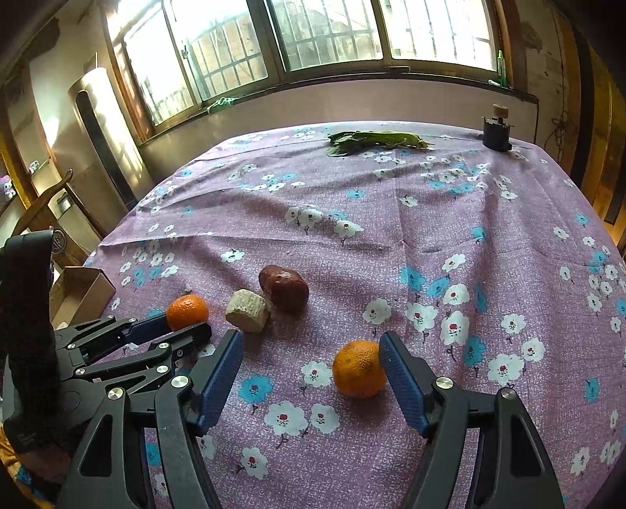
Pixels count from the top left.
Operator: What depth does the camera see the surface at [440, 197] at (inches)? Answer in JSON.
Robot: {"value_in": 9.4}
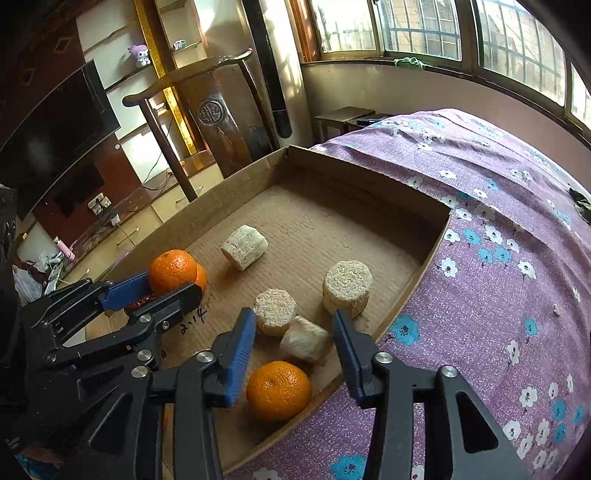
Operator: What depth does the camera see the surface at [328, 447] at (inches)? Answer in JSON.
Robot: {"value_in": 4.0}
